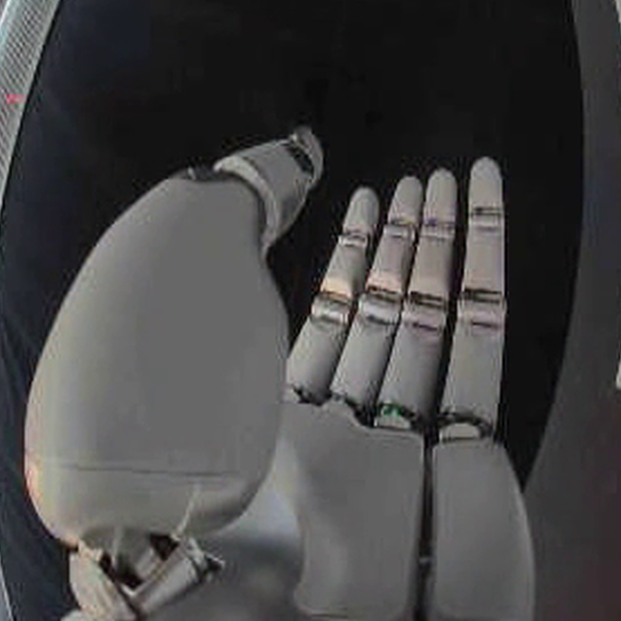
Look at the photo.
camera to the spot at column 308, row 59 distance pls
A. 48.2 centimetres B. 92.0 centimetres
A. 48.2 centimetres
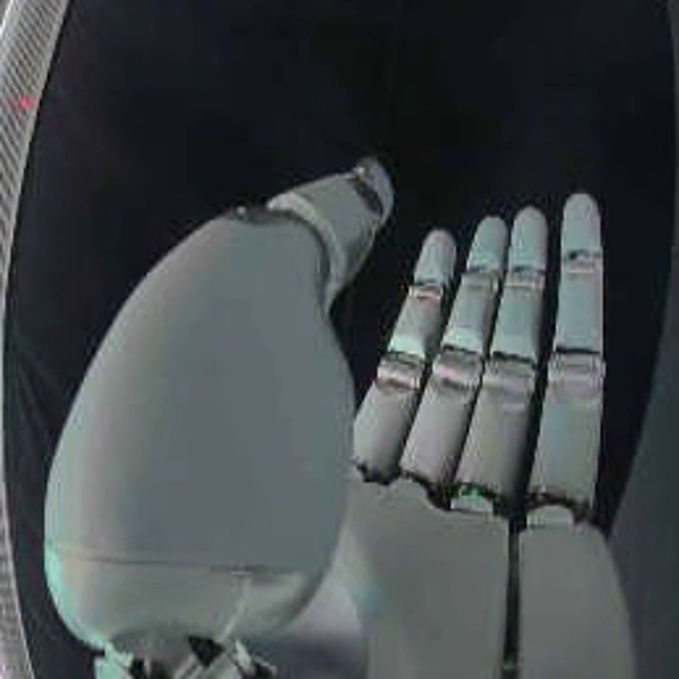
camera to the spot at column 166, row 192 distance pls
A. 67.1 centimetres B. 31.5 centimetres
A. 67.1 centimetres
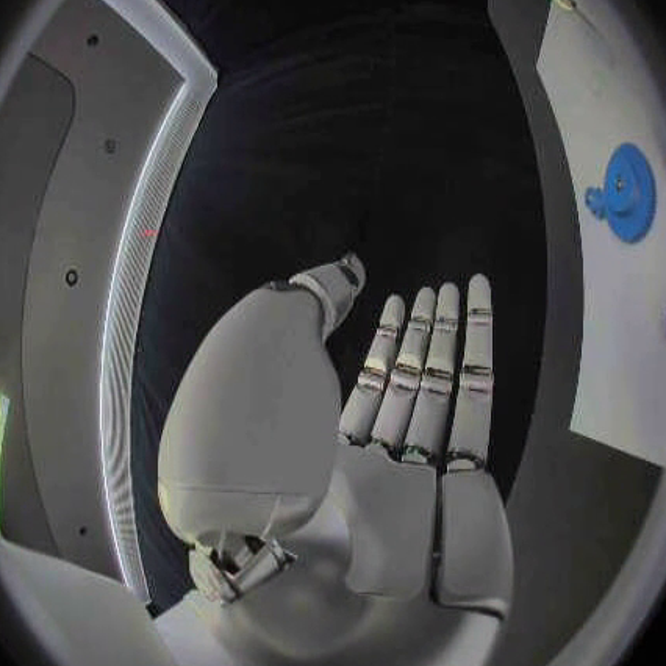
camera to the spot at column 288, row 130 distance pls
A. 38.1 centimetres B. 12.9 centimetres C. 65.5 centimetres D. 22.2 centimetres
C. 65.5 centimetres
